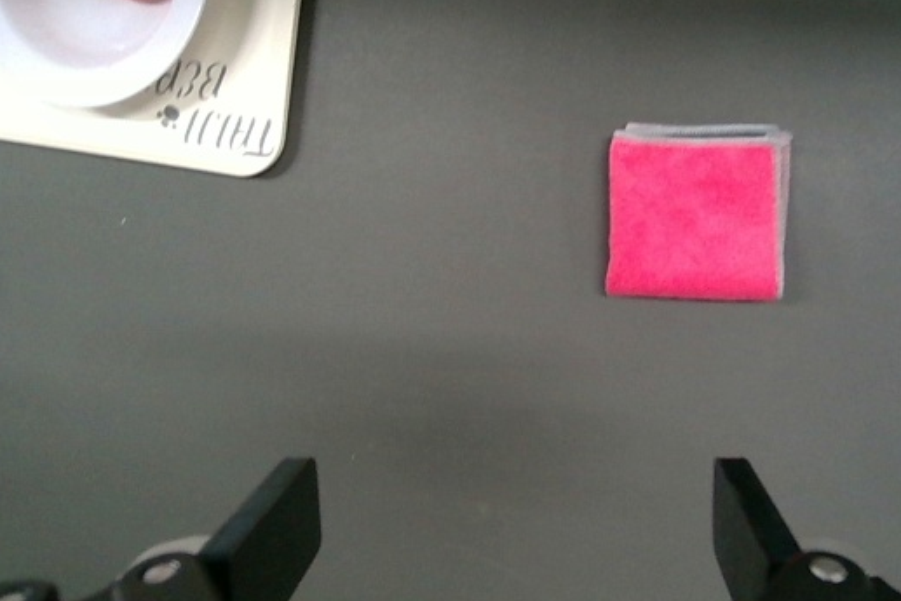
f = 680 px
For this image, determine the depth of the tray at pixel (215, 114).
53.6 centimeters.
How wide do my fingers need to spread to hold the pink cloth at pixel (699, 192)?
11.8 centimeters.
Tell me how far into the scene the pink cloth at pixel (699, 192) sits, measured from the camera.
46.3 centimeters.
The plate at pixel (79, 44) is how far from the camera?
55.3 centimeters.
